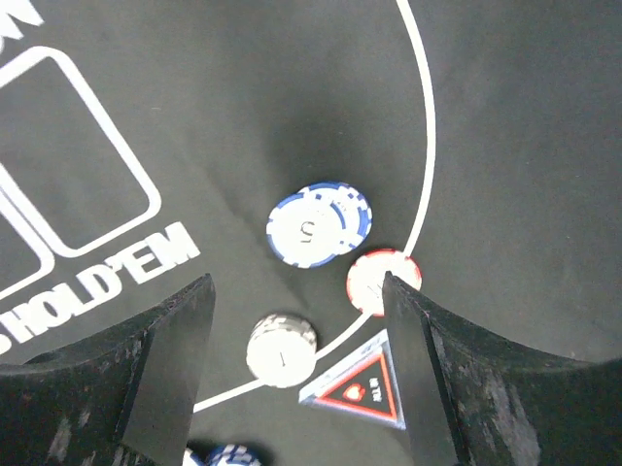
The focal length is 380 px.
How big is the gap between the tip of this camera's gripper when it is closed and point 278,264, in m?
0.068

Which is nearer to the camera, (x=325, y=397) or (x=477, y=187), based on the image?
(x=477, y=187)

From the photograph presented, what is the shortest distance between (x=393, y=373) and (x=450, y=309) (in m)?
0.051

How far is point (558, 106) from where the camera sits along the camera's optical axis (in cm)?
18.2

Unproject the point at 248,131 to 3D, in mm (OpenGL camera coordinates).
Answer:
(-33, 52, -191)

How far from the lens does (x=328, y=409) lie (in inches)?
9.90

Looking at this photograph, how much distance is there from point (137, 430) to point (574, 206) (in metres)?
0.219

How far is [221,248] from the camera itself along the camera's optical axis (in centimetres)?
21.4

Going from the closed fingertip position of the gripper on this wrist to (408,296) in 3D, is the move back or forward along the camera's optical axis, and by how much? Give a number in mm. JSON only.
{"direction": "back", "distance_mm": 32}

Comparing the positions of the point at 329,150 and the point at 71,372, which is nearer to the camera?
the point at 71,372

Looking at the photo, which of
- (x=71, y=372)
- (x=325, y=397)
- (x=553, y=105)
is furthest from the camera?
(x=325, y=397)

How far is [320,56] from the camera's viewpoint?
17.8 cm

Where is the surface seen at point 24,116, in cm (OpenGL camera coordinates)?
(-14.7, 6.0, -19.2)

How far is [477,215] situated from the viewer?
20.2 centimetres

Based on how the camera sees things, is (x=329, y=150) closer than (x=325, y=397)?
Yes

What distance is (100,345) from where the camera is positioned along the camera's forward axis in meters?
0.083

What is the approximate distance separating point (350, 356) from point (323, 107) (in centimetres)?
14.6

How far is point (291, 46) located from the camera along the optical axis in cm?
17.7

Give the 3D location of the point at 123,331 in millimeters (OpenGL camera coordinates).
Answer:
(-46, -24, -93)

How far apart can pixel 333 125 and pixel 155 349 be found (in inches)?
5.35

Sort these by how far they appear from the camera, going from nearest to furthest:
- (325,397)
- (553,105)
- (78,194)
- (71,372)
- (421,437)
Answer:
(71,372) → (421,437) → (553,105) → (78,194) → (325,397)

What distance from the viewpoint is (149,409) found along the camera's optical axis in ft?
0.290

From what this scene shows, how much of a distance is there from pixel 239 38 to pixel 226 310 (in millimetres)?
147

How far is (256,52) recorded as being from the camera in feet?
0.586

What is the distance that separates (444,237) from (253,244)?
105 millimetres

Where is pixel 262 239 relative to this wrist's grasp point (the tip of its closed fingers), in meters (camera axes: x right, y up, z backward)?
(-0.022, 0.017, -0.062)

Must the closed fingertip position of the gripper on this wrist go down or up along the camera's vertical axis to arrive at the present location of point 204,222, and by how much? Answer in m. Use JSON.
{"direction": "up", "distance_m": 0.026}
